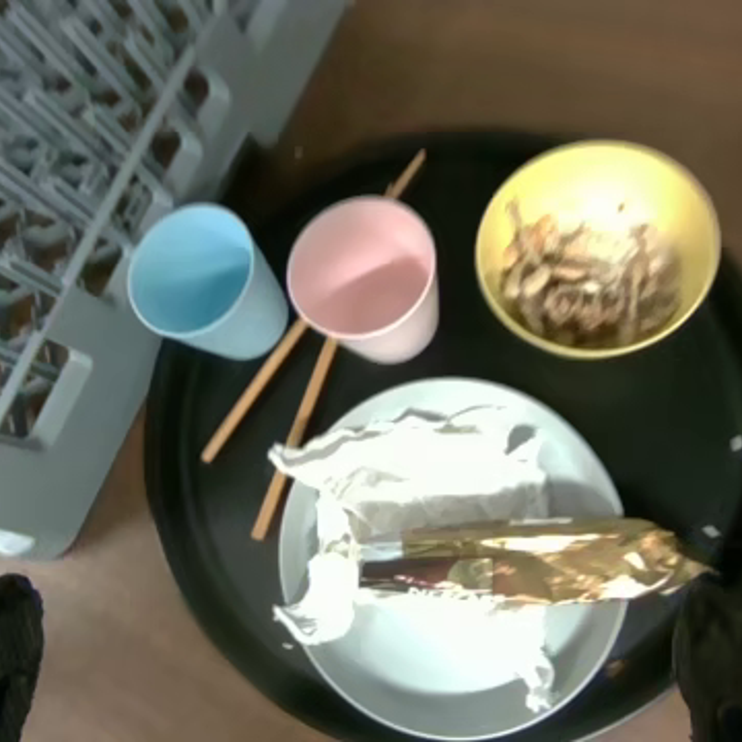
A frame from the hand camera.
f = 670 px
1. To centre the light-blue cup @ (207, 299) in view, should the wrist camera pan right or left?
Left.
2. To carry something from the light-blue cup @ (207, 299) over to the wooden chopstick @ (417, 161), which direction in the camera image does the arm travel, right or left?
Right.
